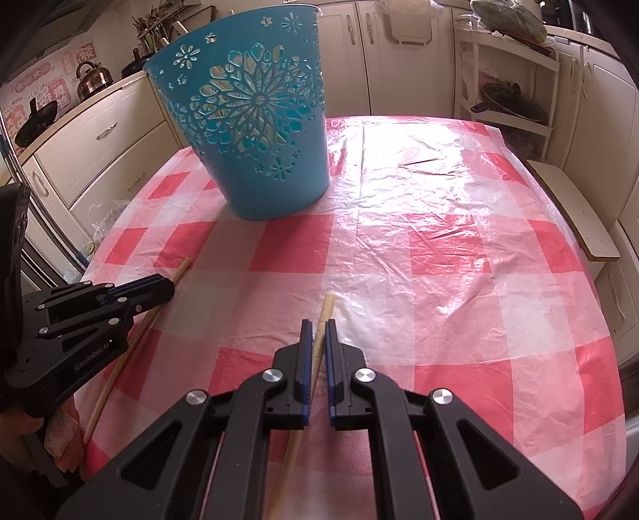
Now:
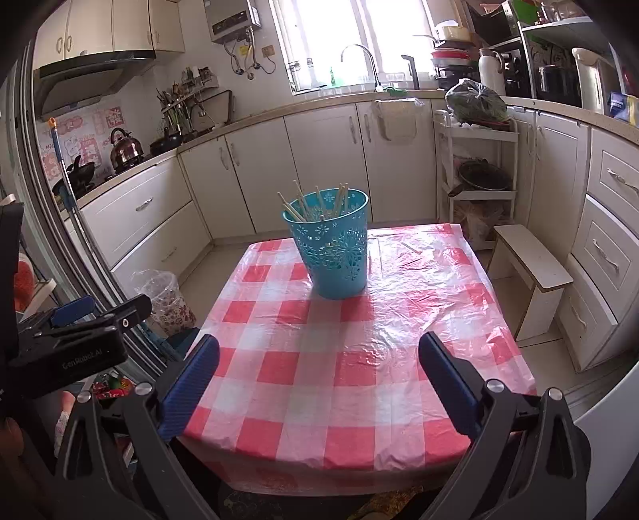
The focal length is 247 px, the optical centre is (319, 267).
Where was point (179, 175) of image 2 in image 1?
[150, 95]
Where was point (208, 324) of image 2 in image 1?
[91, 267]
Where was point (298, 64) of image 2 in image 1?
out of view
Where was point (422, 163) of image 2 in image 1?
[437, 74]
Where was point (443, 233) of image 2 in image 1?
[475, 132]
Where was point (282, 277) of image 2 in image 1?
[196, 186]
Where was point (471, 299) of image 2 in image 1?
[544, 253]
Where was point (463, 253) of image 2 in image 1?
[512, 166]
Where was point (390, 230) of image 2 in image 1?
[387, 118]
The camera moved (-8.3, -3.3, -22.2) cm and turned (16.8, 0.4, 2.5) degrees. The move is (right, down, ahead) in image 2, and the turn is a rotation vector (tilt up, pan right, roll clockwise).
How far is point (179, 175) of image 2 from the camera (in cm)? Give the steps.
In image 1: (150, 95)
Lens distortion: too large to triangulate
Estimated depth ≈ 129.8 cm
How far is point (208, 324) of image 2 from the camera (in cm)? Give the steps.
In image 1: (91, 267)
Lens distortion: too large to triangulate
Estimated depth ≈ 42.3 cm
